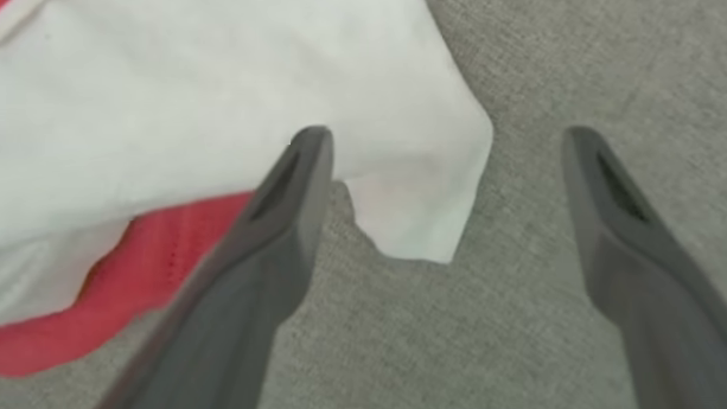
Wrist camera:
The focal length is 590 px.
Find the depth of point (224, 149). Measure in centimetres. It's about 12.5 centimetres away.
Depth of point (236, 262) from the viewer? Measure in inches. Maybe 3.3 inches.
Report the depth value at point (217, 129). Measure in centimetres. I'd estimate 12.4 centimetres.
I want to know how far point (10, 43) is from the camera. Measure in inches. It's 4.4 inches away.
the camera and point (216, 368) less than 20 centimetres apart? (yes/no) yes
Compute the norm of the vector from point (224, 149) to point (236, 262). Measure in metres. It comes to 0.048 metres.
